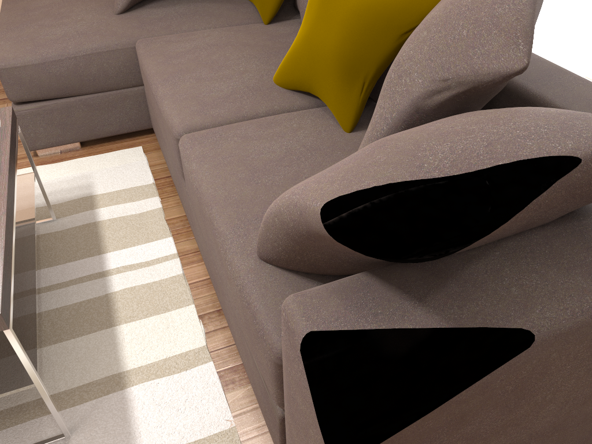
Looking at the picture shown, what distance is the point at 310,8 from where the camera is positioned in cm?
186

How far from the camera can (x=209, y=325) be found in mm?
1834

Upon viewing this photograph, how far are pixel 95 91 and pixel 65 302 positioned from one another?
1.20 metres

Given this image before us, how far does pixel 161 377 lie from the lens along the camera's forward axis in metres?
1.67

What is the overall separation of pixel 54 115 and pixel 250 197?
1630 millimetres

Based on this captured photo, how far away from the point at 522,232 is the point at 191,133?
1.16m

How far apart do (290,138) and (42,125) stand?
1556mm

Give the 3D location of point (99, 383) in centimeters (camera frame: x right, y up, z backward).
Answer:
(-63, -52, -165)

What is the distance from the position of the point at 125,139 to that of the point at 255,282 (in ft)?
6.30

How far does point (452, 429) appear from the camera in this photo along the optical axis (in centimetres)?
95

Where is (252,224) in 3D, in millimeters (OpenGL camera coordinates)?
(-117, -6, -1397)

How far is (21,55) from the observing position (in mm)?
2413

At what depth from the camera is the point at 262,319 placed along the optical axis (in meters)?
1.17

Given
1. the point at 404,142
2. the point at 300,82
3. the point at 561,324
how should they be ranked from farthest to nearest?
the point at 300,82
the point at 404,142
the point at 561,324

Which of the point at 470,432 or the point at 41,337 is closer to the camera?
the point at 470,432

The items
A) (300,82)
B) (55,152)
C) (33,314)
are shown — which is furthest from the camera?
(55,152)

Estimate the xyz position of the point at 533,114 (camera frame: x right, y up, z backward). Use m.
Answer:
(0.46, 0.21, -1.00)

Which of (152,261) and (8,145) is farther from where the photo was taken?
(152,261)

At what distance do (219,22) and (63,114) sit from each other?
0.94 metres

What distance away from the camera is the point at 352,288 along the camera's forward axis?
0.94 metres

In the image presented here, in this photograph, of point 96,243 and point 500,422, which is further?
point 96,243

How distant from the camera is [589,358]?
100cm

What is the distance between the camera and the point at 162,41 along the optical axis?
247cm
